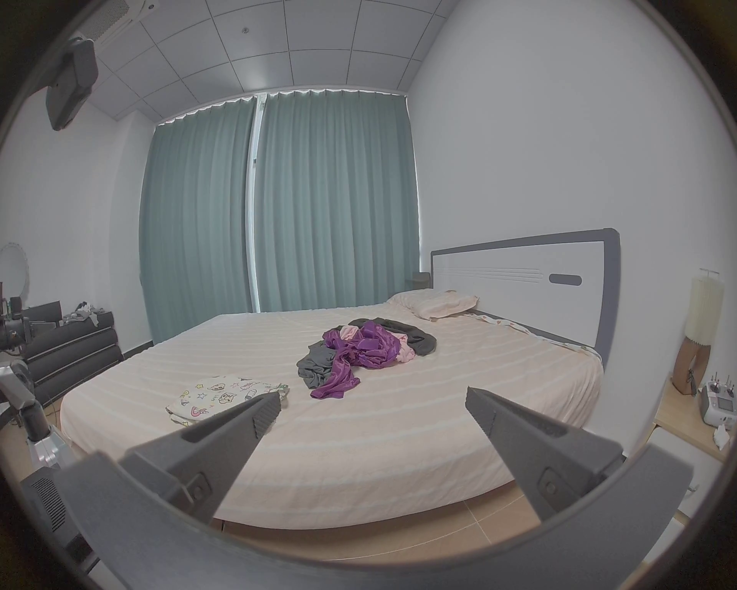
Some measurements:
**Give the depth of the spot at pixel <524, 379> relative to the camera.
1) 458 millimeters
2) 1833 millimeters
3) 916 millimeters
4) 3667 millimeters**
1)

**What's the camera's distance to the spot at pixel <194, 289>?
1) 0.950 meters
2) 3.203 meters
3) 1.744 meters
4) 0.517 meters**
3)

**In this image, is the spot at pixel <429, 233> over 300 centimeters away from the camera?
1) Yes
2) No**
2)

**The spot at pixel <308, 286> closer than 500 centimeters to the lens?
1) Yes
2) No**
1)

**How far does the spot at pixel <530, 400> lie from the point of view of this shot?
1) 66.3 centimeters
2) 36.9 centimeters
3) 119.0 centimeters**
2)

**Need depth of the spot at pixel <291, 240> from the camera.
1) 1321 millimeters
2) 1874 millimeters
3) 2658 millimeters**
2)

